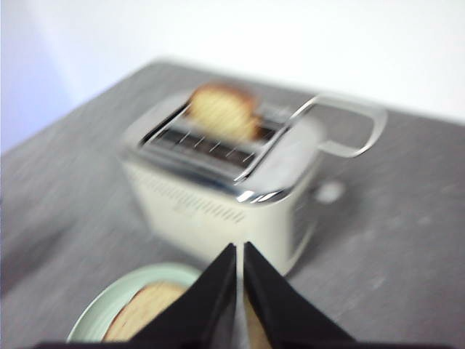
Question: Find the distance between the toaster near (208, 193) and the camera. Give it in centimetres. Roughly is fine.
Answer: 36 cm

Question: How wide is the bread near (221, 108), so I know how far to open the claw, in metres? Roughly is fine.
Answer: 0.10 m

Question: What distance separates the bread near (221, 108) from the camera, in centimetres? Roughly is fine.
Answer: 42 cm

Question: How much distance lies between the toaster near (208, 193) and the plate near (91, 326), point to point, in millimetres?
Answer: 264 mm

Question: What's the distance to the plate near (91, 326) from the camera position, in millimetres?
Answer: 443 mm

